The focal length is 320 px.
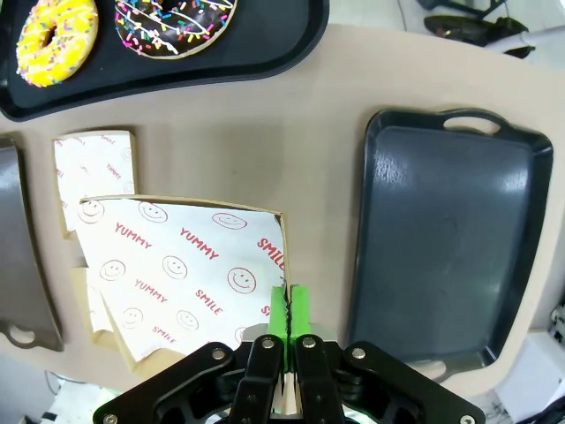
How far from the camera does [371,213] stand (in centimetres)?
37.8

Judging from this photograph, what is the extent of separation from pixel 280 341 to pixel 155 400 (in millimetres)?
47

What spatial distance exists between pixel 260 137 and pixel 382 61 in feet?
0.553

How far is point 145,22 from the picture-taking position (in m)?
0.283

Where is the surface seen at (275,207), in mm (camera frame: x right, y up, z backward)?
(-13, 14, -377)

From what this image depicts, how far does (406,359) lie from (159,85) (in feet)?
1.708

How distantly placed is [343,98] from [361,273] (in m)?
0.214

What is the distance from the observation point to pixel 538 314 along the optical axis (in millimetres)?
1439

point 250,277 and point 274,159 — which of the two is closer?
point 250,277

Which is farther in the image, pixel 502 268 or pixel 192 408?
pixel 502 268

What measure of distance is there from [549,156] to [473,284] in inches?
8.57

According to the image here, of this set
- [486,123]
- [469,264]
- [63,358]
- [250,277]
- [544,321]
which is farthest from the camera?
[544,321]

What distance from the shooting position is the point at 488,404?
1661 millimetres

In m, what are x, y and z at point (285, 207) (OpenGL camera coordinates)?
(-0.001, 0.014, -0.377)

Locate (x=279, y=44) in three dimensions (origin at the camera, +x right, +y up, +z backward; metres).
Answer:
(-0.008, 0.191, -0.315)

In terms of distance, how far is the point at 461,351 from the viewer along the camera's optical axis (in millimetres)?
448

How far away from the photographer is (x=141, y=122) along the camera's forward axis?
1.154 feet

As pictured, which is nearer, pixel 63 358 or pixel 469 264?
pixel 469 264

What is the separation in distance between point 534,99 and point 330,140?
1.009 ft

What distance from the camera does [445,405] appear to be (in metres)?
0.066

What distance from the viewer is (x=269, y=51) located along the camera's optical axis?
0.318 metres

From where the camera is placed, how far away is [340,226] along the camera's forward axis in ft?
1.236

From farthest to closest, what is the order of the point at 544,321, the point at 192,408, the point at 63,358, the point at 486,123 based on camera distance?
the point at 544,321 > the point at 63,358 > the point at 486,123 > the point at 192,408
